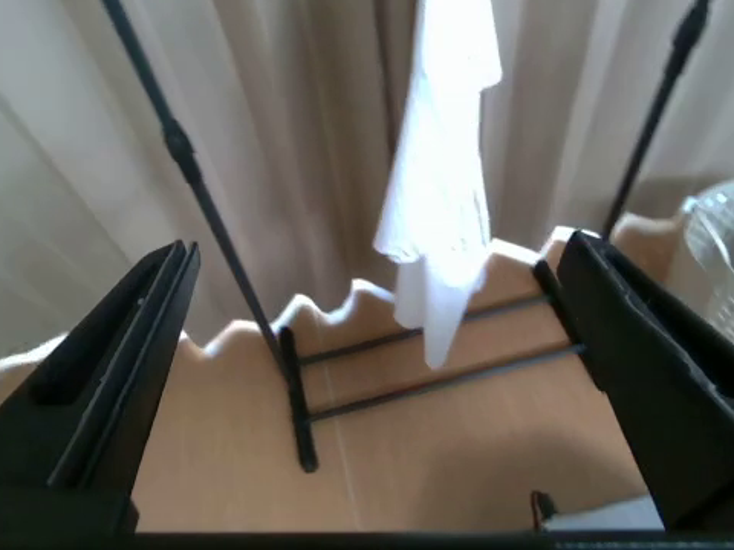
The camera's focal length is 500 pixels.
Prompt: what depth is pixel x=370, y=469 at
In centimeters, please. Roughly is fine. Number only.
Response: 117

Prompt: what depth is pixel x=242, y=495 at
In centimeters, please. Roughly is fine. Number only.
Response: 115

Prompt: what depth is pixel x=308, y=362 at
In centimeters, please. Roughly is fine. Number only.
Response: 135

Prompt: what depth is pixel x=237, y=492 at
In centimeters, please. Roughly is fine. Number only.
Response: 116

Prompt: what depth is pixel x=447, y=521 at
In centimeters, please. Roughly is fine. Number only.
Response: 108

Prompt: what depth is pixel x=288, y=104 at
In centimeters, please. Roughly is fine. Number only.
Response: 90

